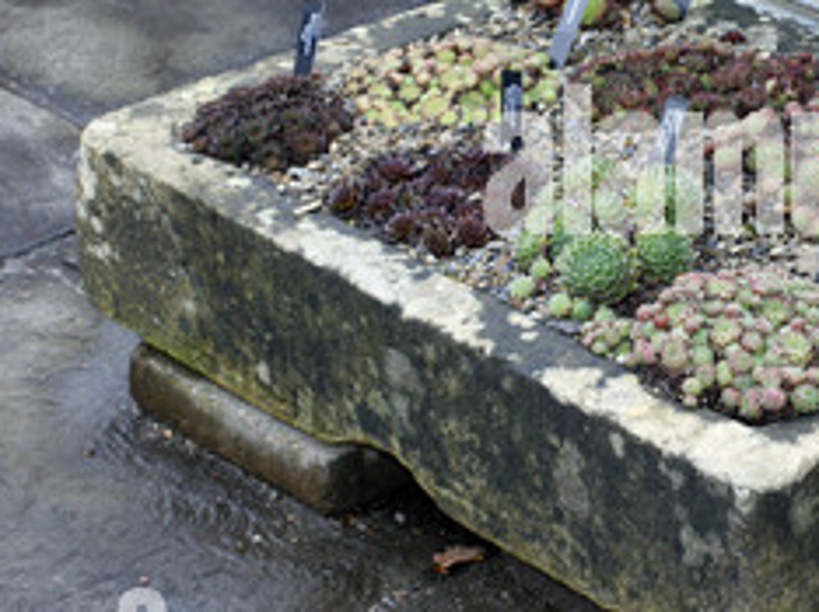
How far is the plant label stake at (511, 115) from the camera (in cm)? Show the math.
Edge pixels: (512, 68), (511, 152)
Real span ≈ 14.2 cm
Span in the image = sqrt((512 - 511)^2 + (152 - 68)^2) = 84 px
Focal length ≈ 2250 px
Depth = focal length * real span / span in the image = 2250 * 14.2 / 84 = 380.4 cm
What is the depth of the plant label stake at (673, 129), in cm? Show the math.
Edge pixels: (680, 96), (659, 161)
Real span ≈ 10.9 cm
Span in the image = sqrt((680 - 659)^2 + (161 - 96)^2) = 68 px
Depth = focal length * real span / span in the image = 2250 * 10.9 / 68 = 360.7 cm
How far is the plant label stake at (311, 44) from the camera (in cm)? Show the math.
Edge pixels: (316, 2), (301, 76)
Real span ≈ 13.5 cm
Span in the image = sqrt((316 - 301)^2 + (76 - 2)^2) = 76 px
Depth = focal length * real span / span in the image = 2250 * 13.5 / 76 = 399.7 cm
